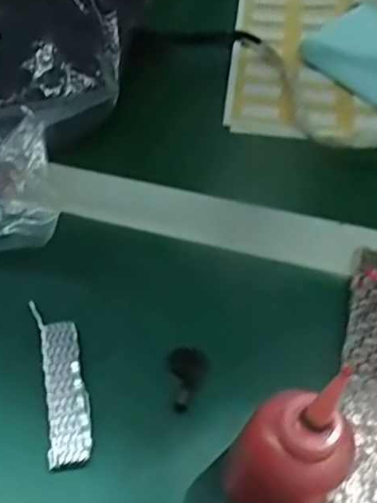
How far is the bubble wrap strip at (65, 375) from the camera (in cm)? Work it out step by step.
Opposite edges: (33, 300), (53, 471)
True size ≈ 12.1 cm
Size in the image = sqrt((53 - 33)^2 + (471 - 300)^2) = 172 px
Focal length ≈ 610 px
Distance = focal length * true size / size in the image = 610 * 12.1 / 172 = 42.9 cm
